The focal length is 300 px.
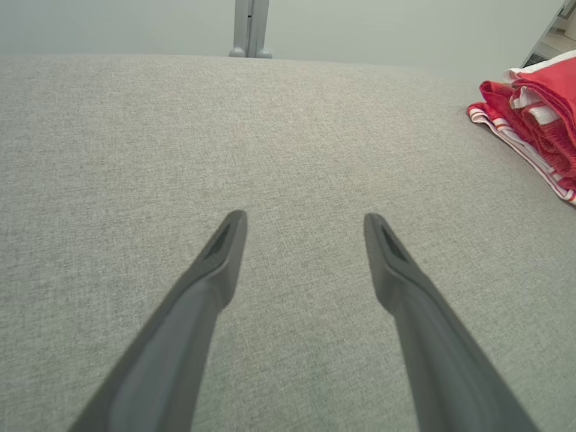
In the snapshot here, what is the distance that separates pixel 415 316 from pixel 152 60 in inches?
14.57

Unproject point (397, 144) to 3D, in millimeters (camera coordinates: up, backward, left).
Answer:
(70, -282, -108)

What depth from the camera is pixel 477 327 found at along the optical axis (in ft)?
0.602

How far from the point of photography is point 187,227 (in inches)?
7.11

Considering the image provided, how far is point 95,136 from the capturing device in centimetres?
21.5

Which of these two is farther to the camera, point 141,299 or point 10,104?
point 10,104

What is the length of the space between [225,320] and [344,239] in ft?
0.301

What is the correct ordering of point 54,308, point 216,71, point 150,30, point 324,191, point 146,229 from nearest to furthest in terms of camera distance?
point 54,308
point 146,229
point 324,191
point 216,71
point 150,30

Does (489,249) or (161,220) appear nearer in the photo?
(161,220)

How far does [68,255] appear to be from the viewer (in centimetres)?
15.6

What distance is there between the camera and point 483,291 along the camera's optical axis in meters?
0.199

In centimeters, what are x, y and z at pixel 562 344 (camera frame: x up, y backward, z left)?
(-9.1, -19.5, -19.4)

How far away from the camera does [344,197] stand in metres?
0.222

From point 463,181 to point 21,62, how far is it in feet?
1.460

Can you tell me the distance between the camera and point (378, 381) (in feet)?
0.501

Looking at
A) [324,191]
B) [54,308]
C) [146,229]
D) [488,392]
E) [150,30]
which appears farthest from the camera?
[150,30]

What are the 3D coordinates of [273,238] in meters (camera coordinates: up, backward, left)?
(-0.014, -0.187, 0.009)

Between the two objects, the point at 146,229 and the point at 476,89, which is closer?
the point at 146,229

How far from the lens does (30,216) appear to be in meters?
0.165

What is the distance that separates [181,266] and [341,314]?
9.4 centimetres

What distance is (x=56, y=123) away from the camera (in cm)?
21.7

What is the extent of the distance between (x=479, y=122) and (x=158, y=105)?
1.211 feet

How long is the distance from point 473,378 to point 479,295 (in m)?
0.176
